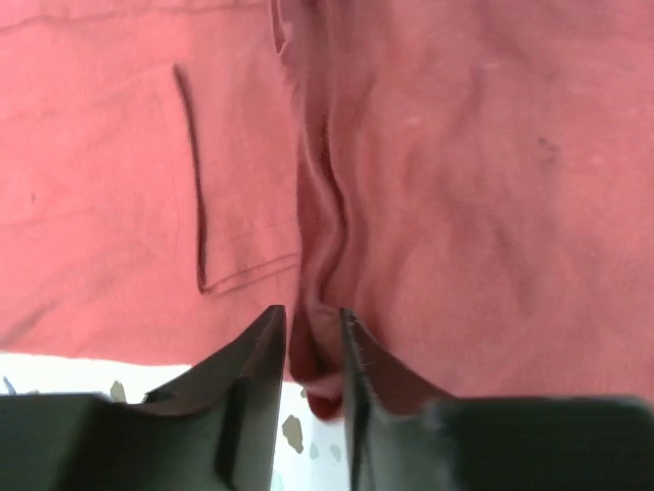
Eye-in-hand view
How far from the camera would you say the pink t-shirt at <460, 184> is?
16.9 cm
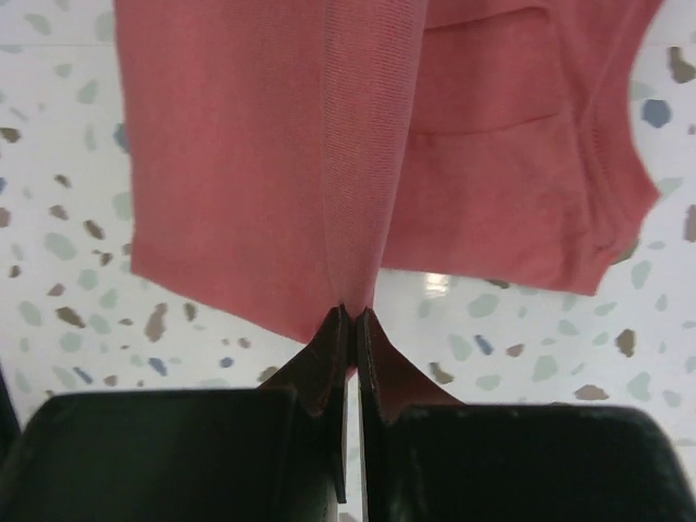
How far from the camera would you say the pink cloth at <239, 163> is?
22.3 cm
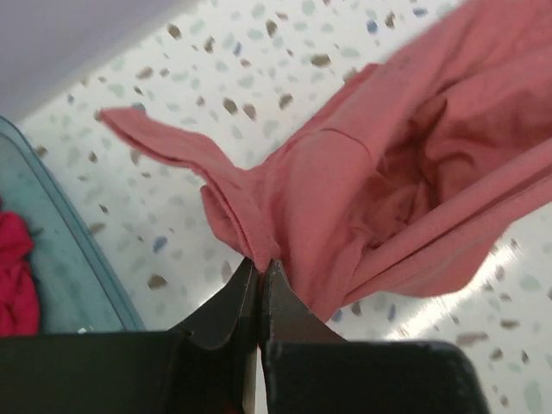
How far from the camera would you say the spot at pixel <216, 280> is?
33.8 cm
